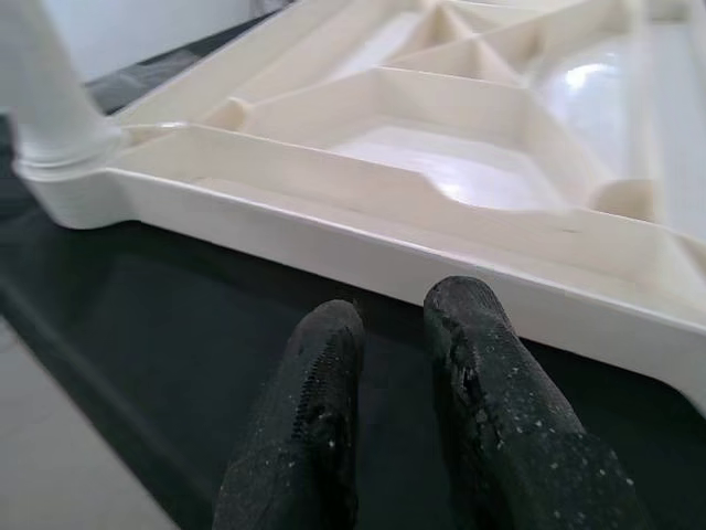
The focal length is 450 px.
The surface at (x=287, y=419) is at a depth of sixty-one millimetres.
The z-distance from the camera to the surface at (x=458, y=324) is seventy-four millimetres.
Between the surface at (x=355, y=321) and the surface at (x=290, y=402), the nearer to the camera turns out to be the surface at (x=290, y=402).
